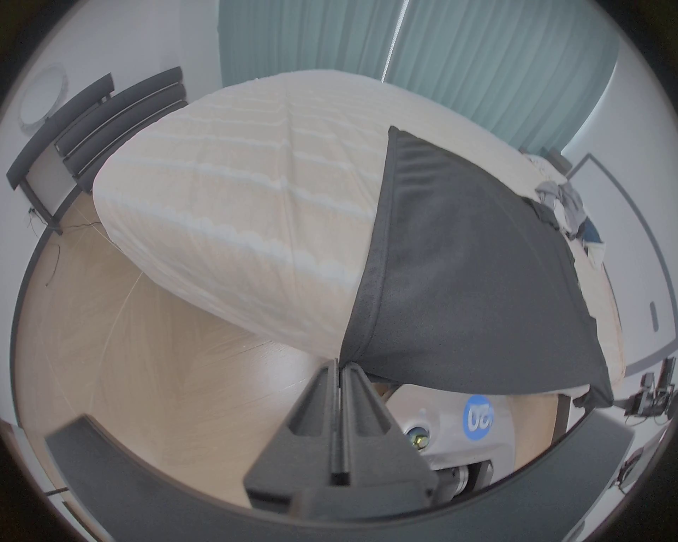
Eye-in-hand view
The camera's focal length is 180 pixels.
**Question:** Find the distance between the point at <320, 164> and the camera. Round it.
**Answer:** approx. 22 centimeters

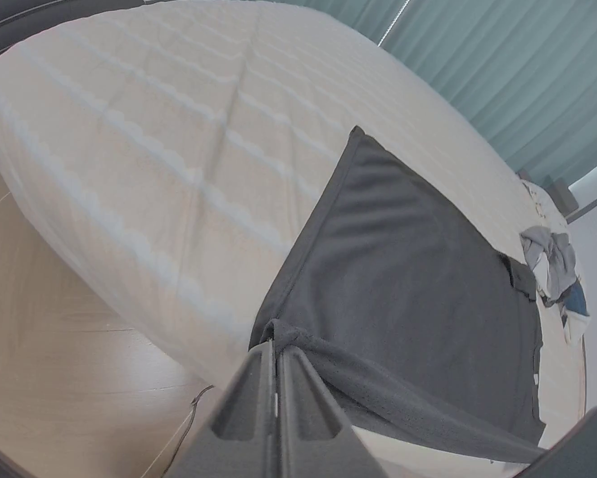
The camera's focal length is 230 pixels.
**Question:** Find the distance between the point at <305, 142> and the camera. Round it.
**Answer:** approx. 28 centimeters

